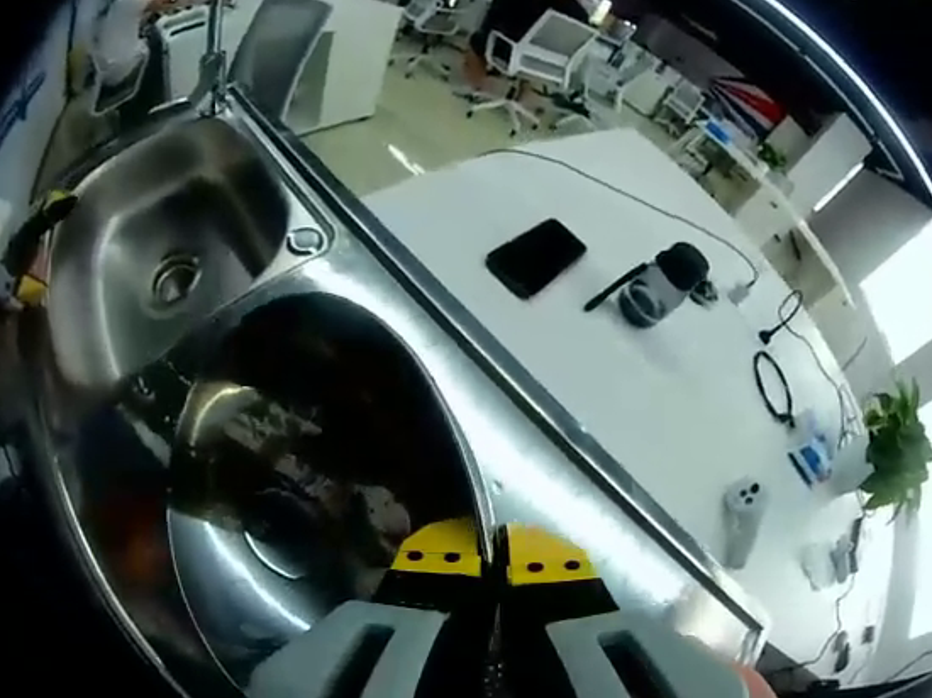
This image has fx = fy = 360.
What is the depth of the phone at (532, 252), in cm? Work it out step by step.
Actual size ~ 7.6 cm
Opposite edges: (518, 235), (554, 279)
Apparent size = sqrt((554 - 518)**2 + (279 - 235)**2) = 57 px
Depth = focal length * actual size / apparent size = 360 * 7.6 / 57 = 48.0 cm
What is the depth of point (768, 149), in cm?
264.6
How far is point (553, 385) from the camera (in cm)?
38.0
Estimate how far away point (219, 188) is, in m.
0.404
